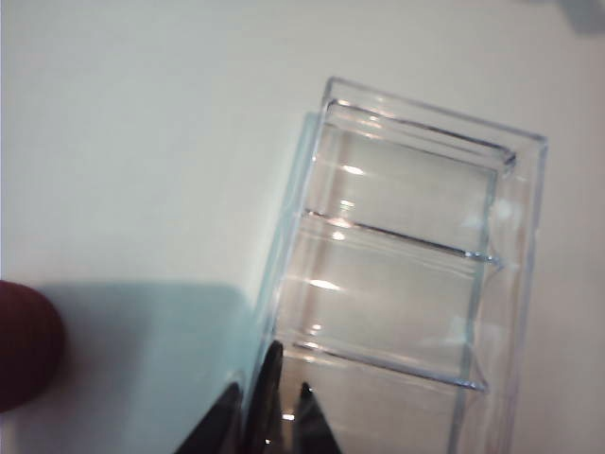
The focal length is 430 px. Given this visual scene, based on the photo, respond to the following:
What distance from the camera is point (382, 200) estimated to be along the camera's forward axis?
0.16 metres

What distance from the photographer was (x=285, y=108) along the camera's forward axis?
6.26 inches

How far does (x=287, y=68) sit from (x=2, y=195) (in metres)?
0.11

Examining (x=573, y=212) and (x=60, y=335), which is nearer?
(x=60, y=335)

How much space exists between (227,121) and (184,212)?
0.04 m

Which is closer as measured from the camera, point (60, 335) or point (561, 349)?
point (60, 335)

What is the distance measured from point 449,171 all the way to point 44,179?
142 mm

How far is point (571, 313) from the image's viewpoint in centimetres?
15.8

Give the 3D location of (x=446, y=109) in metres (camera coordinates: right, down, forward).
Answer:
(0.053, -0.046, 0.167)

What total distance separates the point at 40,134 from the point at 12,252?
4.0 centimetres

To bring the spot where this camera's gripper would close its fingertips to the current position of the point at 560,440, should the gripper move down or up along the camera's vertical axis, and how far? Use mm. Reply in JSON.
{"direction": "down", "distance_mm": 36}

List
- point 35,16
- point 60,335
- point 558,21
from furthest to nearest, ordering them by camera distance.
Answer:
point 558,21 → point 35,16 → point 60,335

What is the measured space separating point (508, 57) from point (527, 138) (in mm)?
35

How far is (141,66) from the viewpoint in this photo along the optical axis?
0.15 metres

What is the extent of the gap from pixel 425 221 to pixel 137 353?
0.11 metres

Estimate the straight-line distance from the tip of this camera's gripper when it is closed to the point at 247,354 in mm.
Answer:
48

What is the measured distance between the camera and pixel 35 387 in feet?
0.41

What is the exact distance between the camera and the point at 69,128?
148mm

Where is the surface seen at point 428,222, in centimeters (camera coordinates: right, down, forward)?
(4.3, -0.2, 15.7)

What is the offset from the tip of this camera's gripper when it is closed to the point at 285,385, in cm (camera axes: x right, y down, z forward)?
(0.1, 1.3, 4.5)

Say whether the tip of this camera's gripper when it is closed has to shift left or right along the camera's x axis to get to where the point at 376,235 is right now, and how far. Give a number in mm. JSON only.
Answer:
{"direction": "right", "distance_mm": 33}

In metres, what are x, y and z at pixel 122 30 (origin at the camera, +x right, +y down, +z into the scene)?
(-0.068, -0.072, 0.157)

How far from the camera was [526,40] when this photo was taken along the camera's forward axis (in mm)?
178

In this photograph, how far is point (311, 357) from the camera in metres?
0.14

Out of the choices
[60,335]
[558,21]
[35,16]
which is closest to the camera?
[60,335]

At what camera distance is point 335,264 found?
0.493ft

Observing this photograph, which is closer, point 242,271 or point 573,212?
point 242,271
